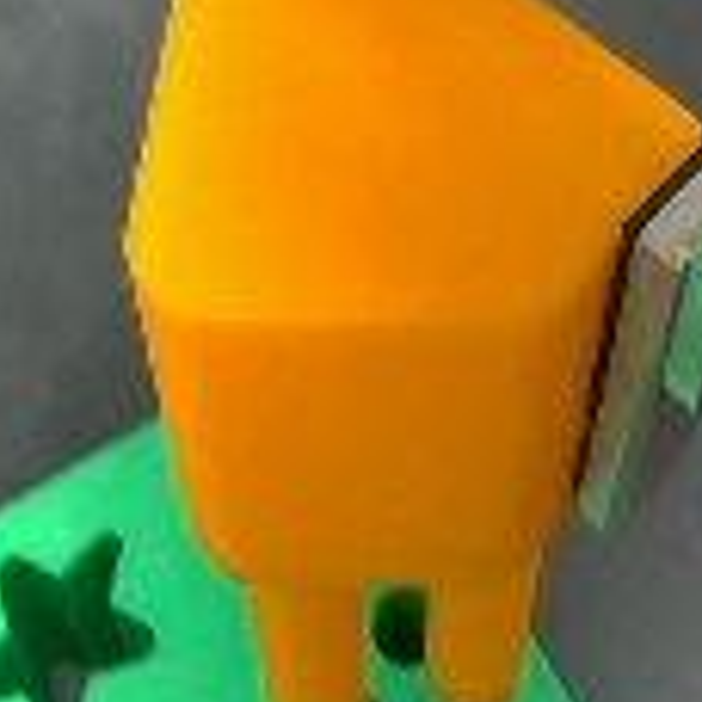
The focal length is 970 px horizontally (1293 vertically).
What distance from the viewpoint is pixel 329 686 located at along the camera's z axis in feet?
0.546

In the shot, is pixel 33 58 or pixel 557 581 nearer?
pixel 557 581

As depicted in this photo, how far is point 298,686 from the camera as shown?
0.541 feet

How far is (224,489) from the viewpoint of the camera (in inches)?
4.91

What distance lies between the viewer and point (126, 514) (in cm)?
30.5

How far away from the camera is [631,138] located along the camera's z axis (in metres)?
0.119

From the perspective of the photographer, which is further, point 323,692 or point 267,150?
point 323,692

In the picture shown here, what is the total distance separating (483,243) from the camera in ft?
0.359

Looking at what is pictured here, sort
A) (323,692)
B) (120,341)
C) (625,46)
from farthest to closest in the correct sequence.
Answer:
1. (625,46)
2. (120,341)
3. (323,692)

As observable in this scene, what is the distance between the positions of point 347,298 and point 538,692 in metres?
0.182

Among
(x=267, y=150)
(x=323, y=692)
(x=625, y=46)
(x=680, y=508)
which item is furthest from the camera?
(x=625, y=46)

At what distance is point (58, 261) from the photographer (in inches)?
14.44

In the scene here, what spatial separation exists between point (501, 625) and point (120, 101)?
0.840ft

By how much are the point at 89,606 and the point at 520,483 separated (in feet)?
0.718

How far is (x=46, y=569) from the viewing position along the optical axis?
298 mm

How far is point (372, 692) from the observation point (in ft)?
0.873

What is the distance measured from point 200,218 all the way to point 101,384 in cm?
27.4

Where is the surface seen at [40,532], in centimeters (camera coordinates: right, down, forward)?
(-9.8, 4.3, 30.4)

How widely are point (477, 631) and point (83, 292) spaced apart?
24.3 centimetres

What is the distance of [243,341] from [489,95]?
0.040 meters

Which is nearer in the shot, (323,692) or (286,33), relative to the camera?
(286,33)

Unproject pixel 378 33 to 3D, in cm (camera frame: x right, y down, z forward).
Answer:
(0.4, -3.1, 12.9)

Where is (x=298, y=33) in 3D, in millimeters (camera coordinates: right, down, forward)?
(-7, -31, 129)
